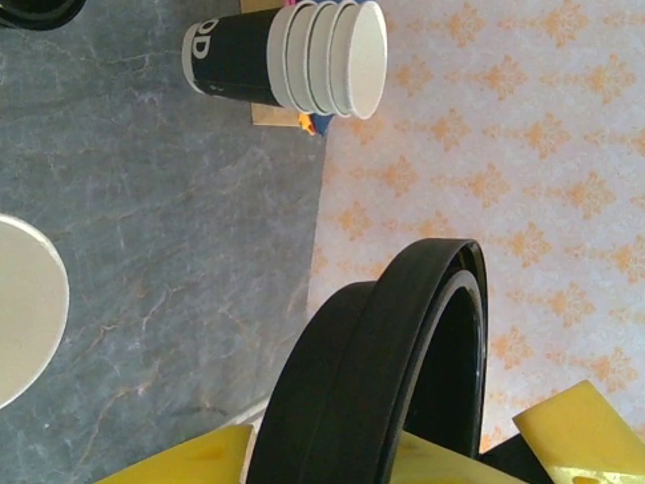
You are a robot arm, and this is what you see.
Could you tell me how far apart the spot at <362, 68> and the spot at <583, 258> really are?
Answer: Approx. 0.435 m.
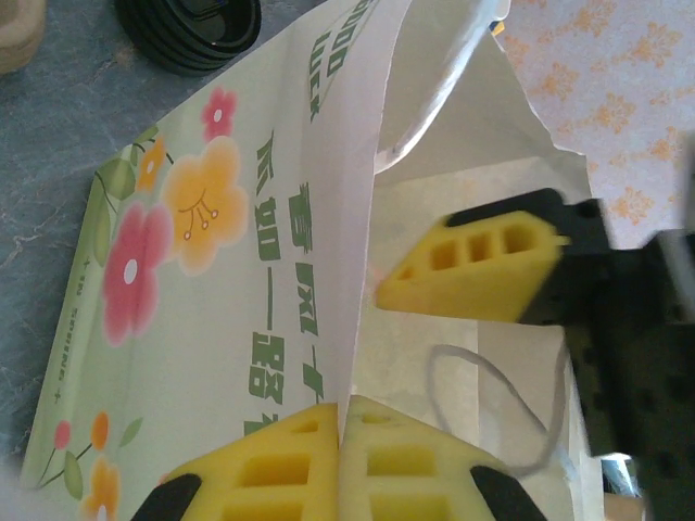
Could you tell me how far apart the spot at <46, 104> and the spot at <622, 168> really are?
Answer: Approx. 0.716 m.
